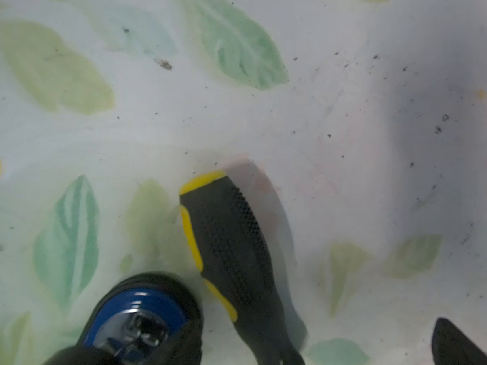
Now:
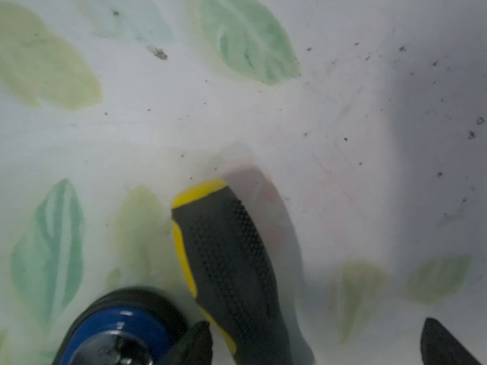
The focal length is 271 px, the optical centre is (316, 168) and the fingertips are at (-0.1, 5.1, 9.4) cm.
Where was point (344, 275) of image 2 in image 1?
[331, 255]
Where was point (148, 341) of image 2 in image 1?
[165, 318]
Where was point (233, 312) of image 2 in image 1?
[234, 282]
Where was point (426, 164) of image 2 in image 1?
[400, 156]
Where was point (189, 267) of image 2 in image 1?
[196, 244]
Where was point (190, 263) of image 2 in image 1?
[196, 241]
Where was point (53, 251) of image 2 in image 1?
[71, 240]
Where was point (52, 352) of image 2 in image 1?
[73, 331]
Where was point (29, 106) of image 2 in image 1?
[50, 112]
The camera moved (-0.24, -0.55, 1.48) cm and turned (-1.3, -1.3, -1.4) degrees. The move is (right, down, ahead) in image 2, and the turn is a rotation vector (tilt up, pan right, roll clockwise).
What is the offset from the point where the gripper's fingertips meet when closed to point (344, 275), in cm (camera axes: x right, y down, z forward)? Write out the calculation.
Same point in image 1: (331, 255)
Lens distortion: small
Corrected for the turn = (331, 255) rotated by (1.3, 1.3, 1.4) degrees = (335, 249)
Disparity in y = 249 - 275 = -26 px
Pixels from centre = 249 - 168 = 81 px
Depth = (focal length * move down - pixels from centre * move ahead) / disparity = (271 * (-0.55) - 81 * 1.48) / (-26) = (-149.05 - 119.88) / (-26) = -268.93 / (-26) = 10.3 cm
Right of the camera: about 1.1 cm
Down from the camera: about 3.8 cm
Offset = (right, down, depth) - fingertips = (1.1, 3.8, 10.3) - (-0.1, 5.1, 9.4) = (1.2, -1.3, 0.9) cm
Would closing now pinch that exact spot? maybe
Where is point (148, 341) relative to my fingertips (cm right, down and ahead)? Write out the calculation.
Same point in image 1: (165, 318)
Lens distortion: small
Corrected for the turn = (165, 318) rotated by (1.3, 1.3, 1.4) degrees = (171, 305)
Disparity in y = 305 - 341 = -36 px
Pixels from centre = 305 - 168 = 137 px
Depth = (focal length * move down - pixels from centre * move ahead) / disparity = (271 * (-0.55) - 137 * 1.48) / (-36) = (-149.05 - 202.76) / (-36) = -351.81 / (-36) = 9.8 cm
Right of the camera: about -6.0 cm
Down from the camera: about 5.8 cm
Offset = (right, down, depth) - fingertips = (-6.0, 5.8, 9.8) - (-0.1, 5.1, 9.4) = (-5.9, 0.7, 0.4) cm
Would closing now pinch that exact spot? no
